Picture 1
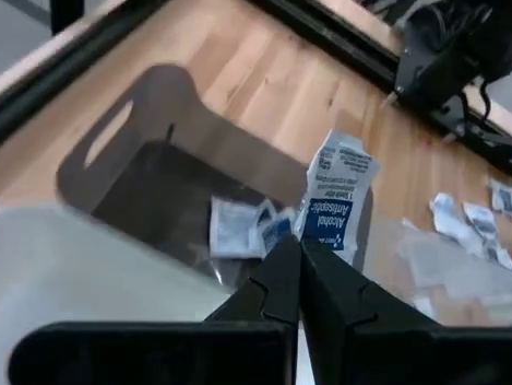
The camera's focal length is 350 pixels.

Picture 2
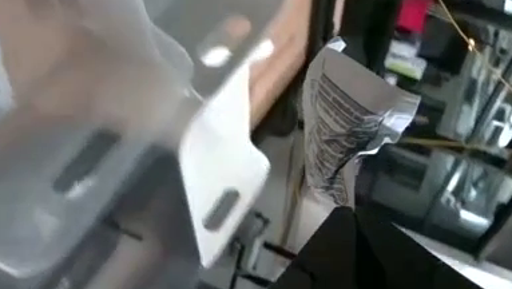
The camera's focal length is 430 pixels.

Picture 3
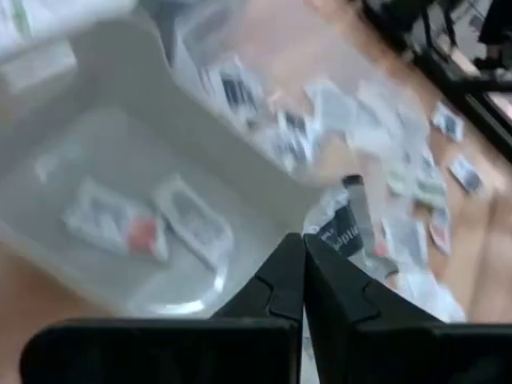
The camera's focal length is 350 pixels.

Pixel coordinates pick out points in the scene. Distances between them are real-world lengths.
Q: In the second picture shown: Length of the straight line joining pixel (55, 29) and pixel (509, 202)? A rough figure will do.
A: 3918 millimetres.
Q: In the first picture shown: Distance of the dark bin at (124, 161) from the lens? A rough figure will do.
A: 293 millimetres.
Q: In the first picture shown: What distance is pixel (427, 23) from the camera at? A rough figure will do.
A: 592 millimetres.
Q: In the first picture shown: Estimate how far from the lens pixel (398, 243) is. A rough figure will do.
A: 376 millimetres.
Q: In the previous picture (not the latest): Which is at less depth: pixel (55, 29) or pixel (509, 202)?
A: Pixel (55, 29).
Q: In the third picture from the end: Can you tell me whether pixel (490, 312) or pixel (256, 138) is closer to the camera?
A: Pixel (256, 138).
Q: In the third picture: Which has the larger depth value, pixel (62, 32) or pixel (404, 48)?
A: Pixel (404, 48).
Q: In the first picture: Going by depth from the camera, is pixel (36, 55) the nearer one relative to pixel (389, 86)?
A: Yep.
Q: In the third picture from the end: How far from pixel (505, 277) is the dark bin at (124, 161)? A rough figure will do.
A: 443 millimetres.
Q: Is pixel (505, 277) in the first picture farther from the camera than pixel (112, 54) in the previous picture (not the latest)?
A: Yep.
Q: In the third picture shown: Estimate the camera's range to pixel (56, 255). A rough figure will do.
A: 198 millimetres.
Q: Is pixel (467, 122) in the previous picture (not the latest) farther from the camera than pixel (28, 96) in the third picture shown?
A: Yep.
